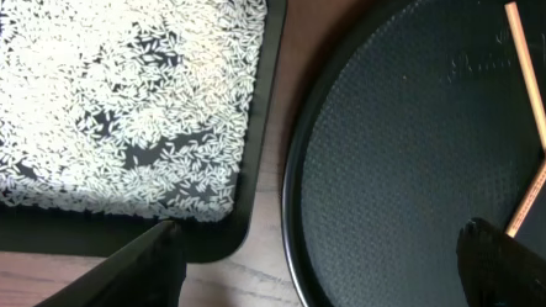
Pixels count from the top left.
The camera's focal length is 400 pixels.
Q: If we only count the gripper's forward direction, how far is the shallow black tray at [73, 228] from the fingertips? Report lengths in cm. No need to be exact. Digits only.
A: 12
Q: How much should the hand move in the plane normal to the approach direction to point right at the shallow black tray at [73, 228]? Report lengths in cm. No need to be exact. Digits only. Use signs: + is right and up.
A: [-16, -11]
